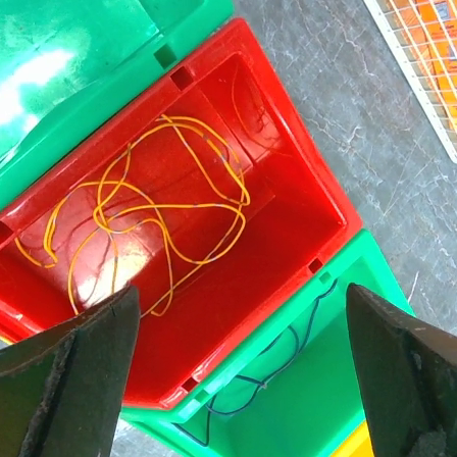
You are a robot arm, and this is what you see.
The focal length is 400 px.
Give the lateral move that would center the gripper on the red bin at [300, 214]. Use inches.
Right by 1.4 inches.
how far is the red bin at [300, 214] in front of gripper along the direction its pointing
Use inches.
3.4 inches.
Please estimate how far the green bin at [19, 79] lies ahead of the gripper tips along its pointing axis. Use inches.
4.3 inches.
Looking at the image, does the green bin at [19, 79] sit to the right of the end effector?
No.
